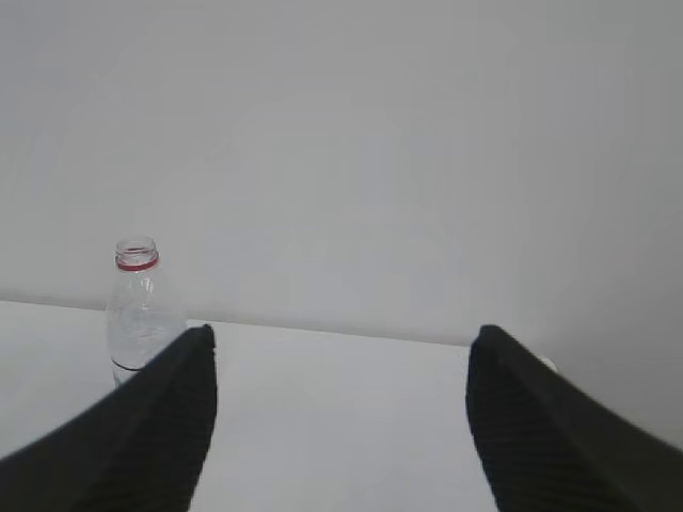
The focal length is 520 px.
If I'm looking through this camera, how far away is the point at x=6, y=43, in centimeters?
55.6 centimeters, roughly.
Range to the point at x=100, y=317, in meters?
Looks like 0.687 meters.
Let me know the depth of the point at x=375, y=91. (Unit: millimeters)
That's 546 millimeters.
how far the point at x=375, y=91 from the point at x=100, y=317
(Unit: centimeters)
Close to 45.6 centimeters.
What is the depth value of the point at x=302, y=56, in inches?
Maybe 21.0 inches.
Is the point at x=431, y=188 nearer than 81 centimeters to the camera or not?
yes
